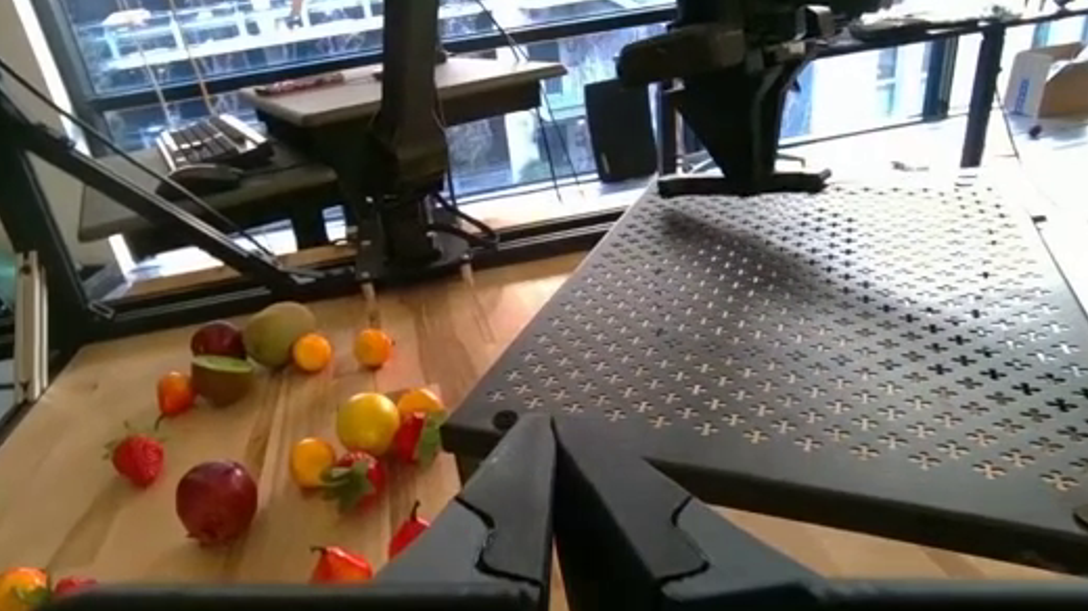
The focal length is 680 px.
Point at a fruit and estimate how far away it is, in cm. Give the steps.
Position in the image: (218, 490)
Edges: (216, 463), (216, 542)
Apparent size = 542 - 463 = 79 px
Real size ~ 4.6 cm
Depth = focal length * real size / apparent size = 680 * 4.6 / 79 = 39.6 cm
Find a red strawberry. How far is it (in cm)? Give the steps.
Position in the image: (352, 478)
Edges: (337, 499), (376, 460)
Apparent size = sqrt((376 - 337)**2 + (499 - 460)**2) = 55 px
Real size ~ 3.3 cm
Depth = focal length * real size / apparent size = 680 * 3.3 / 55 = 40.8 cm
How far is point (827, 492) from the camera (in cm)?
19.5
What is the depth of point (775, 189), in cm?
40.0
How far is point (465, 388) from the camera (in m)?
0.536
